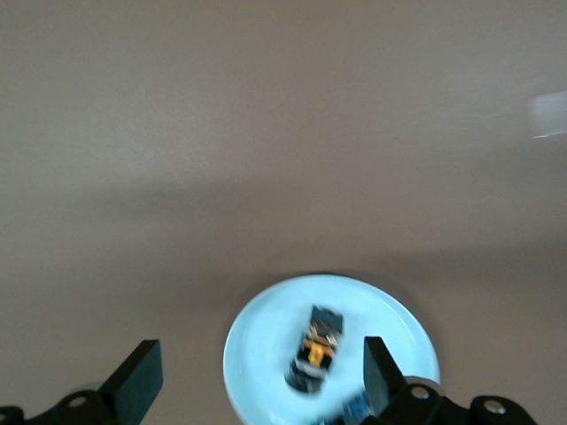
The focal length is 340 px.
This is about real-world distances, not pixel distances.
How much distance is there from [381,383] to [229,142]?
222 mm

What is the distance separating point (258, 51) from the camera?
0.889 feet

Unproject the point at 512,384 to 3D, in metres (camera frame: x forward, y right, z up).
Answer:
(0.296, 0.197, -0.147)

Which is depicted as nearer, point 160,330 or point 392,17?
point 392,17

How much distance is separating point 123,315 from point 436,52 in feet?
1.181

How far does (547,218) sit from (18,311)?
0.500 metres

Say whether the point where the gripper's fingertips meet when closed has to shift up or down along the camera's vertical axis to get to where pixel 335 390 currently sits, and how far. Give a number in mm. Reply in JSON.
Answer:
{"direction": "down", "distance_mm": 100}

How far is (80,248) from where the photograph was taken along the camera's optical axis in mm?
329

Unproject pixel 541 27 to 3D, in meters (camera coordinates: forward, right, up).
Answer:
(0.242, 0.181, 0.134)

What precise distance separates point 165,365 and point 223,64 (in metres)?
0.289

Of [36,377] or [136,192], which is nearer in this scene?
[136,192]

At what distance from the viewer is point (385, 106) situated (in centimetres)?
26.6

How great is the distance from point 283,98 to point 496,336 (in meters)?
0.268

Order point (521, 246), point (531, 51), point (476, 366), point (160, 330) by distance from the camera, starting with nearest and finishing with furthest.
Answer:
1. point (531, 51)
2. point (521, 246)
3. point (476, 366)
4. point (160, 330)

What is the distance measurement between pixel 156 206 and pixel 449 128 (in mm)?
254

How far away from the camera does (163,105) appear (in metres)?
0.290

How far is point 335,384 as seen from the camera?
1.043 ft

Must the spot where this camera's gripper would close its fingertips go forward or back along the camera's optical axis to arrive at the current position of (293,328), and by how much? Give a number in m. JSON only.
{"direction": "forward", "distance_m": 0.149}

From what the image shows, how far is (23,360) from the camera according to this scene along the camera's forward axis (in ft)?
1.196

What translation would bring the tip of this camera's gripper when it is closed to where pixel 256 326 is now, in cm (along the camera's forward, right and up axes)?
(15.2, -1.7, -3.9)

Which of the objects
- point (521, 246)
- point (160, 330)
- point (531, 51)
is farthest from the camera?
point (160, 330)

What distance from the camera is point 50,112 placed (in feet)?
1.002

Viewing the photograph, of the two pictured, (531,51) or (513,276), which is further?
(513,276)

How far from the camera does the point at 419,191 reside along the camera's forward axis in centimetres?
27.5

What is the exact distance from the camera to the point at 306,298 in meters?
0.304

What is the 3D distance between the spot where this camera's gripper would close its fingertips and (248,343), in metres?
0.169

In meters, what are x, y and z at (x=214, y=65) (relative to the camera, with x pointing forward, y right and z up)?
(0.278, -0.058, 0.123)
